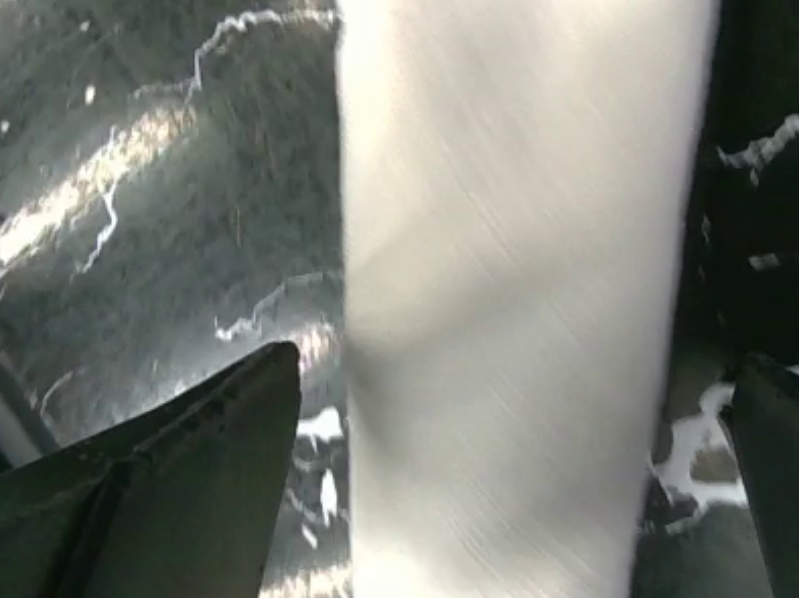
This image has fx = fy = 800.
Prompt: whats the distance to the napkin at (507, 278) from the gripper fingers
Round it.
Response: 2 centimeters

